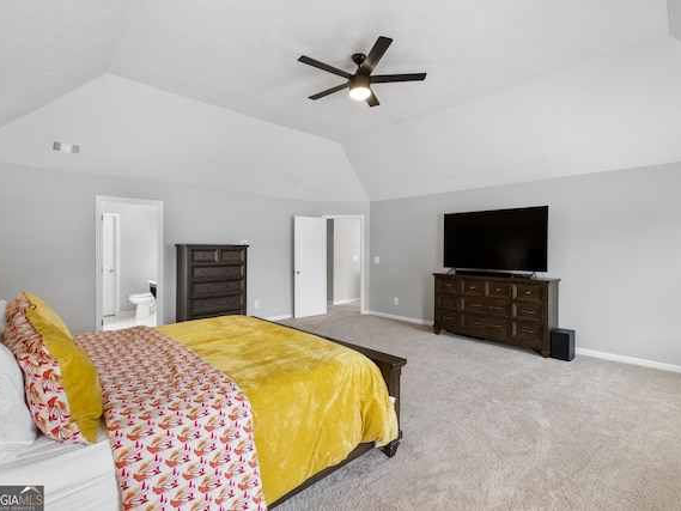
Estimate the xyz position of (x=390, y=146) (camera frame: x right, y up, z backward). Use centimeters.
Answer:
(80, 172, -547)

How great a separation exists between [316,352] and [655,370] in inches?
159

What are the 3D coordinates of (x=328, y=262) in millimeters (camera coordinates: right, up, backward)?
(-286, -175, -8559)

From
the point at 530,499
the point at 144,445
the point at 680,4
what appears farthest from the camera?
the point at 680,4

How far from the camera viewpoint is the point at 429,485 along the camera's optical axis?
1.98m

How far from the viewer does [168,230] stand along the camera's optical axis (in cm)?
527

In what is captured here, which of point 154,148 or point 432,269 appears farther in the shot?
point 432,269

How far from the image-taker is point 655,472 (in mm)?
2061

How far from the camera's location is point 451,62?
128 inches

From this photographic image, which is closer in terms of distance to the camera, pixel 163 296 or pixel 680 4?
pixel 680 4

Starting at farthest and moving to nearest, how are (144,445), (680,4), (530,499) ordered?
(680,4), (530,499), (144,445)

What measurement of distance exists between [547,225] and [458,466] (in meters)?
3.51

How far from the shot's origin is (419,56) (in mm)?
3167

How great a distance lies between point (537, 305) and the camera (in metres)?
4.32

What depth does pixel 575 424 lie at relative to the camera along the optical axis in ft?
8.64

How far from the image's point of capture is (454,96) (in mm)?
3993

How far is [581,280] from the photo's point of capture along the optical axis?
4.39 meters

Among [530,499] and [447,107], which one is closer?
[530,499]

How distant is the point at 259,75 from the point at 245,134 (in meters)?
1.47

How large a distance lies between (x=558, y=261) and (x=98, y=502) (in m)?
5.10

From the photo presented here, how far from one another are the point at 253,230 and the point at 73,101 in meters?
3.03

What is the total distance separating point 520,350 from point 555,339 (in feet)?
1.73

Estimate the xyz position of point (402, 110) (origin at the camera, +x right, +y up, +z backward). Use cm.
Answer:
(80, 186, -444)
